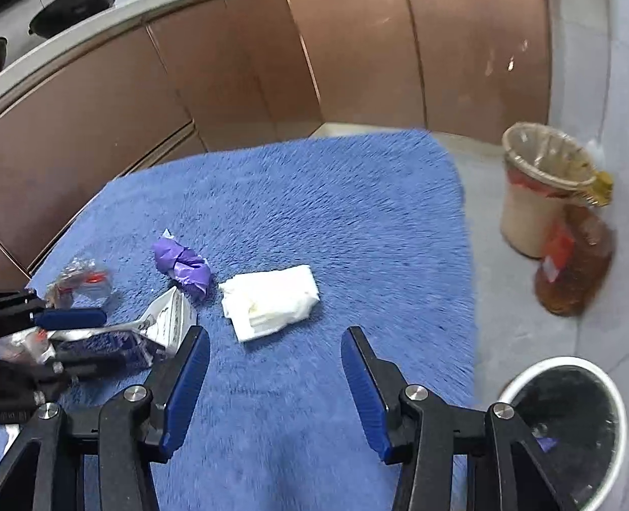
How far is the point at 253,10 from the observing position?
2.506ft

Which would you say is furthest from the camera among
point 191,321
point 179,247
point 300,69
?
point 300,69

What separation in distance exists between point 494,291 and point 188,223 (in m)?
0.705

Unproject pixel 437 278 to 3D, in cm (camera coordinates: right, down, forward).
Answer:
(8.8, 1.6, 21.1)

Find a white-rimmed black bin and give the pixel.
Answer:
[568, 429]

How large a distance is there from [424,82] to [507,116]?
1.010 ft

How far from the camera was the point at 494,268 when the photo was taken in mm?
726

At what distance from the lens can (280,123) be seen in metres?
1.037

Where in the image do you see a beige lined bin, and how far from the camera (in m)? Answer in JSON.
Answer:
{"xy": [537, 191], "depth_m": 0.555}

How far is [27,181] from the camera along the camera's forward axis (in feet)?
1.356

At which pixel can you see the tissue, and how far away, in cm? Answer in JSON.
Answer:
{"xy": [271, 303], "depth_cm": 20.6}

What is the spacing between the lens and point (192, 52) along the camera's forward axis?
2.156 feet

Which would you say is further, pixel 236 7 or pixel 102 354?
pixel 236 7

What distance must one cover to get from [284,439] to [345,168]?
0.260 m

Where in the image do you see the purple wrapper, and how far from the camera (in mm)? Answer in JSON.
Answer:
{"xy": [181, 266], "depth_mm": 236}

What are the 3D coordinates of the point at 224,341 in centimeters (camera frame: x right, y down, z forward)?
(-6.5, 6.4, 21.6)

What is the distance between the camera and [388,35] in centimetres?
82.8

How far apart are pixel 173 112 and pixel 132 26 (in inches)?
10.38

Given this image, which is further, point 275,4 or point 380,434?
point 275,4

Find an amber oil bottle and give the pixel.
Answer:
(575, 261)

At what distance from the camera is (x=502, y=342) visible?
23.54 inches

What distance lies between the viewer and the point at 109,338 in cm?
19.5
